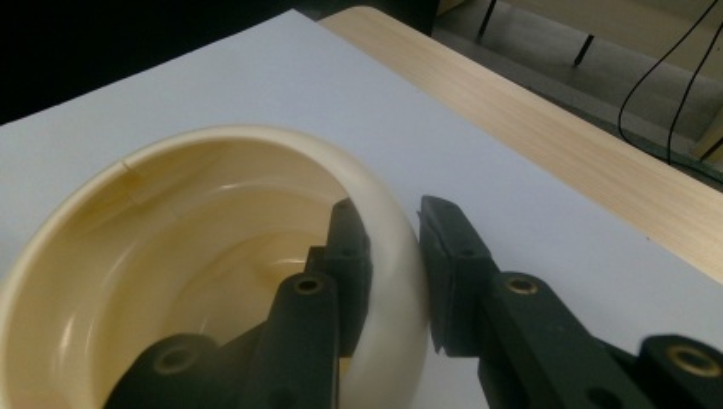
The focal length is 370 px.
Q1. How far back from the lens is the point at (500, 48)?
A) 160.8 cm
B) 75.0 cm
A1. A

Q2. Measure how far the point at (541, 181) and the point at (515, 249) are from each other.
A) 6.3 cm
B) 3.7 cm
A2. A

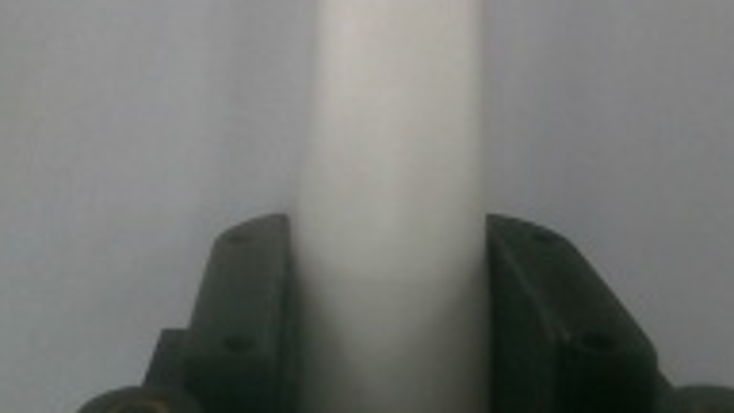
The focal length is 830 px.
Q3. How far back from the lens is the point at (372, 212)?
A) 14.3 cm
B) 7.9 cm
A3. B

Q4. Measure how far the point at (303, 59) and the point at (510, 162) are from each other.
A) 0.7 cm
B) 1.5 cm
C) 0.3 cm
D) 3.2 cm
A4. D

